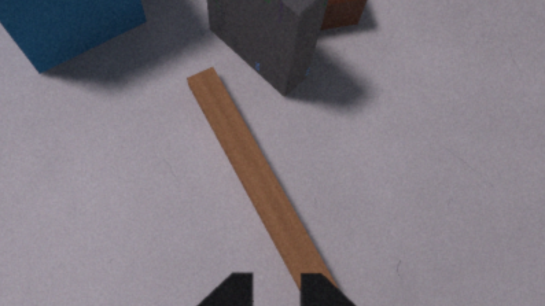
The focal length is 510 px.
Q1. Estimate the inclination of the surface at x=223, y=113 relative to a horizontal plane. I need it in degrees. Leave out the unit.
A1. 0

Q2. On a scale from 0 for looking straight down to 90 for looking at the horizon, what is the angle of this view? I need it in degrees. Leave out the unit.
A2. 19

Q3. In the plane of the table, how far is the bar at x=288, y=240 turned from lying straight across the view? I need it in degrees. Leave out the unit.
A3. 61

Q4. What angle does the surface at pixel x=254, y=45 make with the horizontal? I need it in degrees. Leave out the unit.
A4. 90

